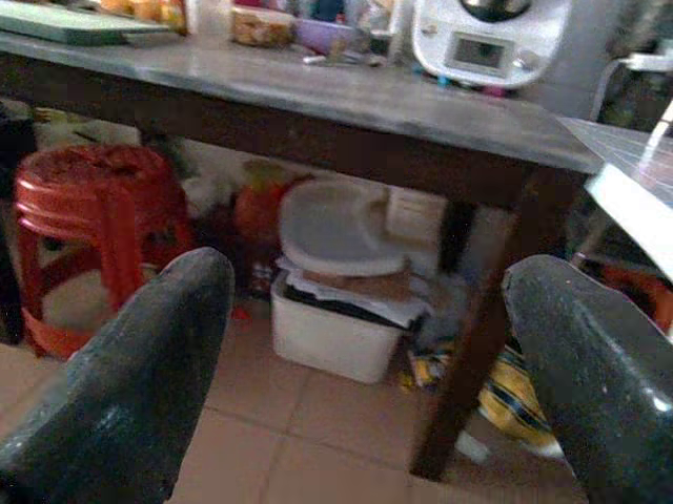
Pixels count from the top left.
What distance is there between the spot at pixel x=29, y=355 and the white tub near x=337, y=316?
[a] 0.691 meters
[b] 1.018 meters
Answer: [a] 0.691 meters
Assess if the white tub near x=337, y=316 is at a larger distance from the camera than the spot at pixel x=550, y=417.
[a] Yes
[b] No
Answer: [a] Yes
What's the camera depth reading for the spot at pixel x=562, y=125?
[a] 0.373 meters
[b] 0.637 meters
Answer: [b] 0.637 meters
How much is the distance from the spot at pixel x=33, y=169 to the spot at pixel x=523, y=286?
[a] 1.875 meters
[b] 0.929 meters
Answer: [b] 0.929 meters
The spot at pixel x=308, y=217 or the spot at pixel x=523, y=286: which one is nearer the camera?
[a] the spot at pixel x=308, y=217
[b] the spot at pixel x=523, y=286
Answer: [b] the spot at pixel x=523, y=286
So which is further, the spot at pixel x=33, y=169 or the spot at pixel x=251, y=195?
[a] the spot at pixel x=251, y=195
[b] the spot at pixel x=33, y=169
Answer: [a] the spot at pixel x=251, y=195
